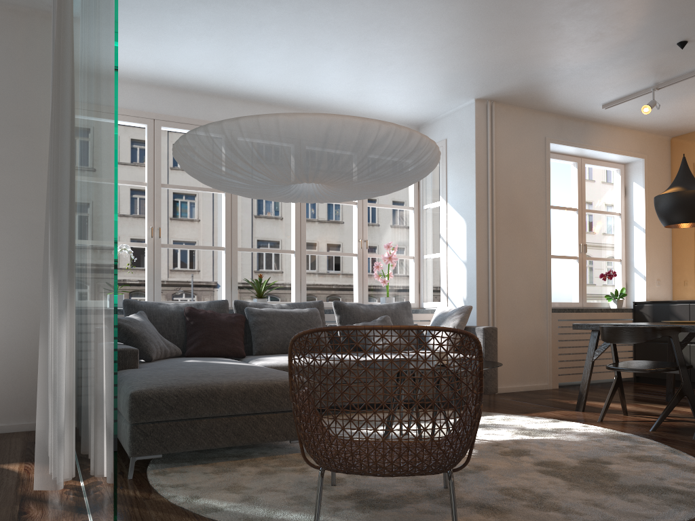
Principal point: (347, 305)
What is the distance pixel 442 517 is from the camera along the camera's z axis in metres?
2.20

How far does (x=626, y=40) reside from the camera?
4464 mm

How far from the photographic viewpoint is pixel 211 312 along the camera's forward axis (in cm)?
473

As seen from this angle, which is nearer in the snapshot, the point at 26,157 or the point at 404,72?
the point at 26,157

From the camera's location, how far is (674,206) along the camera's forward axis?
4364mm

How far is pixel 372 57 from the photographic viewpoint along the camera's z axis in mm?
4739

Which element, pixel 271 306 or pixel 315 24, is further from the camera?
pixel 271 306

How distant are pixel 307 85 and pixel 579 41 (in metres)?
2.26

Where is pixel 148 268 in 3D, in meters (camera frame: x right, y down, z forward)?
(-1.73, -0.32, 5.21)

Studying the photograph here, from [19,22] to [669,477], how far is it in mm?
4651

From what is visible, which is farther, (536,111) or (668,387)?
(536,111)

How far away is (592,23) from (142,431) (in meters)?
3.96

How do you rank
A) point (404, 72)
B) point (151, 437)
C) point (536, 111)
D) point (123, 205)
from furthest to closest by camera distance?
point (123, 205) → point (536, 111) → point (404, 72) → point (151, 437)

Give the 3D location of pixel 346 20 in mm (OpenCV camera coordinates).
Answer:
(-7, -1971, 4150)

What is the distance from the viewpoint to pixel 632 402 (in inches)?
200

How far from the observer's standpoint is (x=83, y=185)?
2.66 m

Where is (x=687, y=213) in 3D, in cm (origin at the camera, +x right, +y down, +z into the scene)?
(246, -67, 433)

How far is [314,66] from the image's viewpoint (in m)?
4.92

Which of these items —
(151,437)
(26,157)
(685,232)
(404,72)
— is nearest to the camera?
(151,437)

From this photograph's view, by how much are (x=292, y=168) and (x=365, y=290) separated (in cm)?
334

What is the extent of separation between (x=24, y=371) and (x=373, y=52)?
3.41 metres

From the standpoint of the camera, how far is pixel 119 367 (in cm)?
362

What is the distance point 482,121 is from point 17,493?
4865mm
